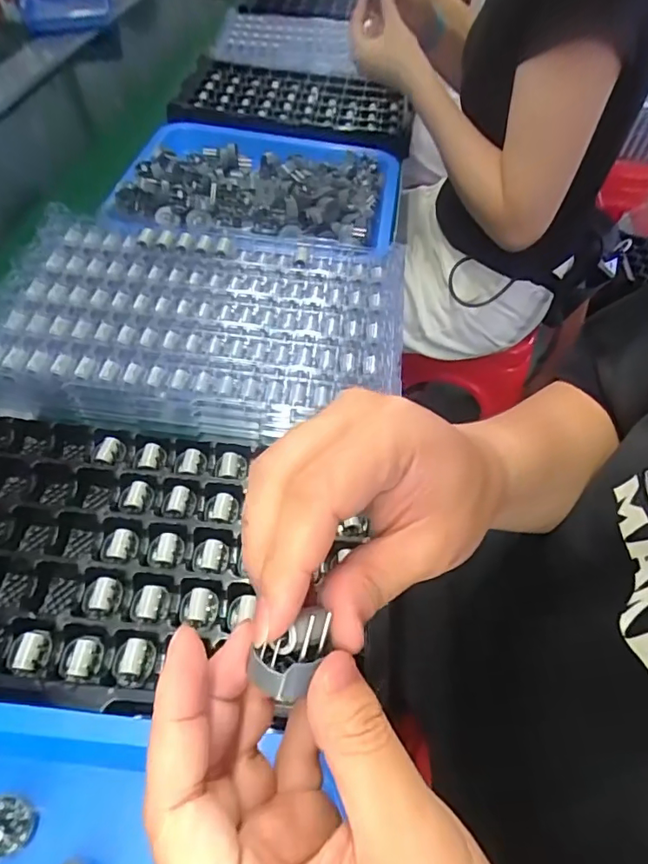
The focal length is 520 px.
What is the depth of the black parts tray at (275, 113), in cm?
80.4
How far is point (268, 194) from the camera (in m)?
0.596
